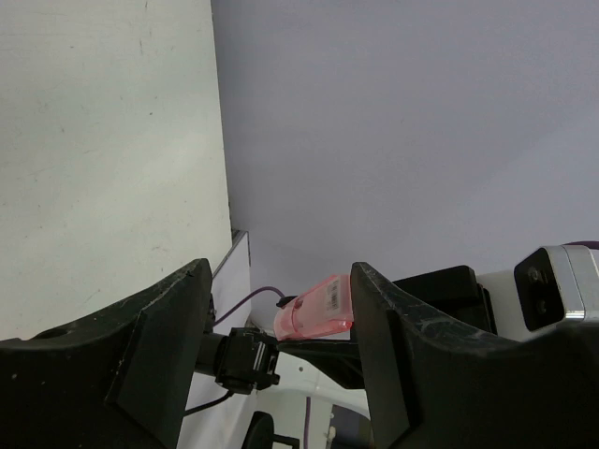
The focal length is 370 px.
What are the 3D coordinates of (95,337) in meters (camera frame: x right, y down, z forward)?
(-0.039, 0.021, 0.071)

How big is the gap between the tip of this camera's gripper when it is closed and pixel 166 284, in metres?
0.05

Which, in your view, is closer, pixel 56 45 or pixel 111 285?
pixel 56 45

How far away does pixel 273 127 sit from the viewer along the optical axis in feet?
2.15

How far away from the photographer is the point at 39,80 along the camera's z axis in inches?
10.81

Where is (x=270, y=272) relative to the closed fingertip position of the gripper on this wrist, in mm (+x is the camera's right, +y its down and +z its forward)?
(-45, 84, 678)

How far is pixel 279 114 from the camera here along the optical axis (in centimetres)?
64.1

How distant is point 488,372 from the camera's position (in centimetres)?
4.7

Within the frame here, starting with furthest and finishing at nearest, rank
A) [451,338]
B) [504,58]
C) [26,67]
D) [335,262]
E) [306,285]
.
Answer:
[306,285] > [335,262] > [504,58] > [26,67] > [451,338]

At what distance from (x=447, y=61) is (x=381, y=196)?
0.795ft

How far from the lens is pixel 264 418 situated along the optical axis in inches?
49.94

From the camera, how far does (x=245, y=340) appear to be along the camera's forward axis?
1.704 ft

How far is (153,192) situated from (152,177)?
0.02 metres

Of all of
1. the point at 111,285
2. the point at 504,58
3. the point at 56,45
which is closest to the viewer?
the point at 56,45

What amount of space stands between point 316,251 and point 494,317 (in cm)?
54.3

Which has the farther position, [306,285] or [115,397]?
[306,285]

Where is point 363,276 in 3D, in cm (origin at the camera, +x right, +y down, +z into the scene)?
(2.4, 1.6, 12.2)

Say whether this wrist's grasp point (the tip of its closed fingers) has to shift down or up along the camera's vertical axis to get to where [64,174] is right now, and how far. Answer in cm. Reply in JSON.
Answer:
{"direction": "up", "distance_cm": 6.2}

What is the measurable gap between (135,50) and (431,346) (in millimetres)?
417

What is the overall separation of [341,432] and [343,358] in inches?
102.76

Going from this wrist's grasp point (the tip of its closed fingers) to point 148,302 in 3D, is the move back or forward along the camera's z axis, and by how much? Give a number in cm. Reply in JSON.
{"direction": "back", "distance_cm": 5.3}

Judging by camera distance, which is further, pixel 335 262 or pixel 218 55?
pixel 335 262

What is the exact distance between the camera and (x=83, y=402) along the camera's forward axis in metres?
0.06

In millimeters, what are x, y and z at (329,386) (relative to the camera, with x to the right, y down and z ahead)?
(53, 225, 519)

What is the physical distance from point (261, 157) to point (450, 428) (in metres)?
0.66

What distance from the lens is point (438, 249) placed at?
70.0cm

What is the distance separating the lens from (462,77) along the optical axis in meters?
0.55
